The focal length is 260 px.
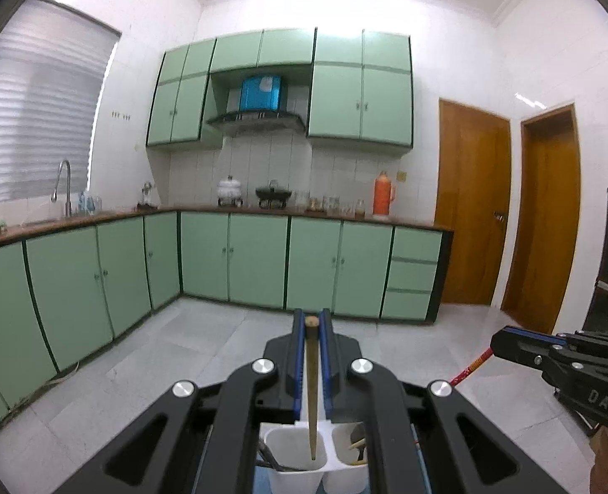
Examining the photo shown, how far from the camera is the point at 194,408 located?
6.1cm

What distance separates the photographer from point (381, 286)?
1.820m

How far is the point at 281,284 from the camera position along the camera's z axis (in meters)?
1.941

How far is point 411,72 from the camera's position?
156.1 cm

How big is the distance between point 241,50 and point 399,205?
2017mm

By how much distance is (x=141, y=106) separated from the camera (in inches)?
70.50

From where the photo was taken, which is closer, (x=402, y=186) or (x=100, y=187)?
(x=100, y=187)

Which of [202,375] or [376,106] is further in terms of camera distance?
[376,106]

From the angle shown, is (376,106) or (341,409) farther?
(376,106)

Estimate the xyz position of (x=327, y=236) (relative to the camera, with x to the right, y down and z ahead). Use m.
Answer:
(0.166, -0.073, 1.812)

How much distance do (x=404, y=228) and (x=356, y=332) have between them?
32.15 inches

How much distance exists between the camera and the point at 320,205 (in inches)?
77.55

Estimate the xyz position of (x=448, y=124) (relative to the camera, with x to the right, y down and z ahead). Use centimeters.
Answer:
(137.9, -119.7, 200.0)

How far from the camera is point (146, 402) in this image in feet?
2.826

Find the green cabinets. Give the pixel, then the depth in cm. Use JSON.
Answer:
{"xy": [235, 261], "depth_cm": 196.0}

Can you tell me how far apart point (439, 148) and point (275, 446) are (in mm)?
2534

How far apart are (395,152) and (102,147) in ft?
7.983

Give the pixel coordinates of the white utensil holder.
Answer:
(298,462)

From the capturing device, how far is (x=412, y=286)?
5.851 feet
